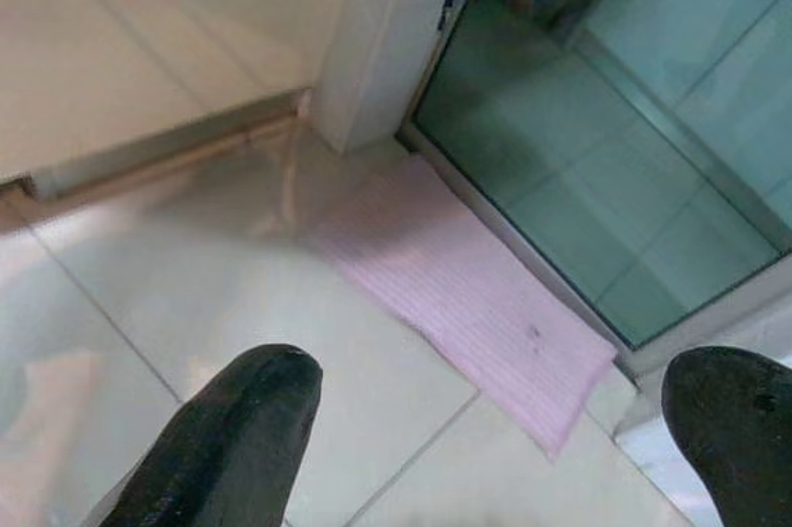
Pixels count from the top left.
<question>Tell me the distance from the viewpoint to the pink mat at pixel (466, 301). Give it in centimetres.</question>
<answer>It's about 98.4 centimetres away.</answer>
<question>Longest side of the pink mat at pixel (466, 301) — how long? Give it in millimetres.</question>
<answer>I make the pink mat at pixel (466, 301) about 545 millimetres.</answer>
